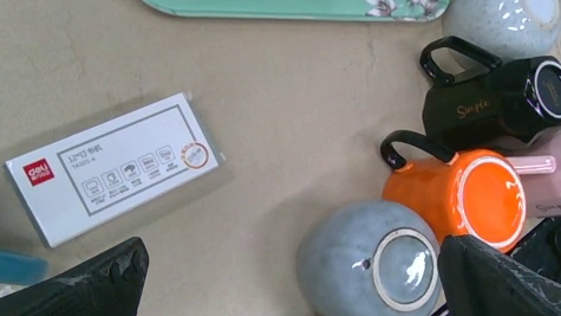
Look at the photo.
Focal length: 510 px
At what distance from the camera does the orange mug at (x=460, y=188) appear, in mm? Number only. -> 368
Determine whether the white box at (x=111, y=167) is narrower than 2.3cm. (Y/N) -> N
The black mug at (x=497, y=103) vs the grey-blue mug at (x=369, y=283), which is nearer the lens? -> grey-blue mug
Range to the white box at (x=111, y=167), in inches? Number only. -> 12.0
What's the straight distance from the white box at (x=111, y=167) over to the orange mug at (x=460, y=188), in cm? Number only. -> 23.5
